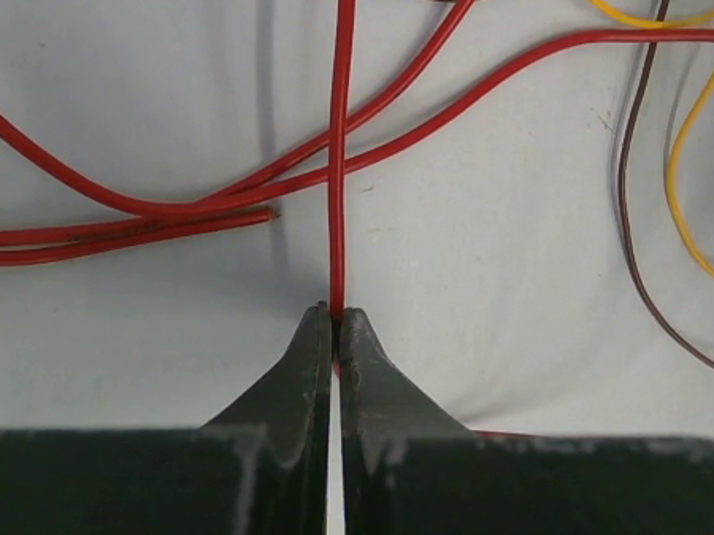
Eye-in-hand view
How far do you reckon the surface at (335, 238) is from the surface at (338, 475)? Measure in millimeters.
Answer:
71 mm.
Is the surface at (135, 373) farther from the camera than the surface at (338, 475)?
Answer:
Yes.
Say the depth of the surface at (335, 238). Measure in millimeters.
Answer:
143 mm.
